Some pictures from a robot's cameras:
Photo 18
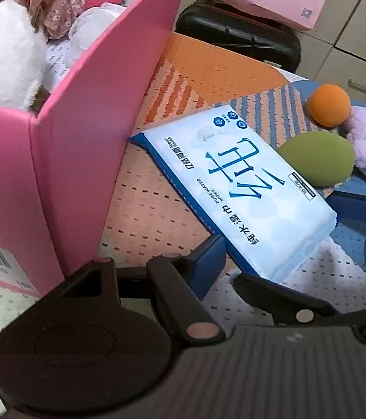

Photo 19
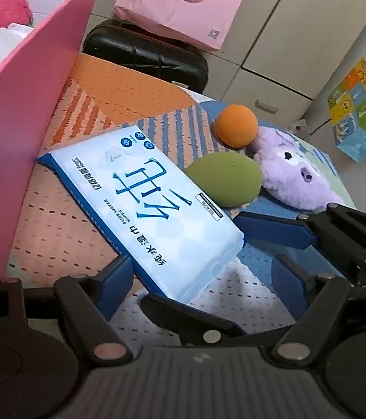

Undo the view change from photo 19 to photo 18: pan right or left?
right
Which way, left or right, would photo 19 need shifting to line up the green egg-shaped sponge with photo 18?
right
